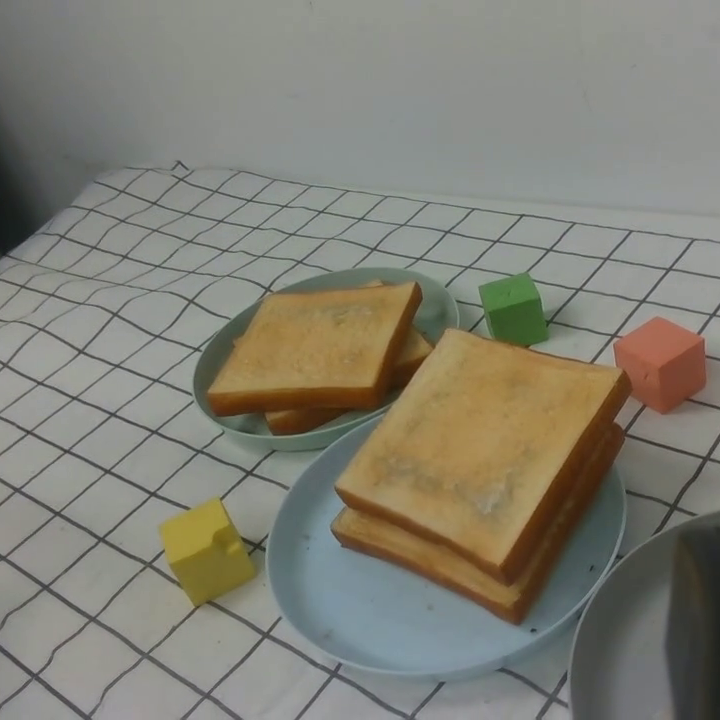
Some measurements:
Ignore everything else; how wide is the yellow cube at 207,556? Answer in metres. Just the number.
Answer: 0.037
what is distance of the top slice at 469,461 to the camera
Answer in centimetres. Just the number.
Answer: 44.3
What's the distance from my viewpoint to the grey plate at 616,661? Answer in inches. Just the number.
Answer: 15.4
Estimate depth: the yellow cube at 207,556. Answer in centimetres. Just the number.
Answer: 46.6
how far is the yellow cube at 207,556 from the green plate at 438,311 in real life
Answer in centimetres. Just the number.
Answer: 24.4
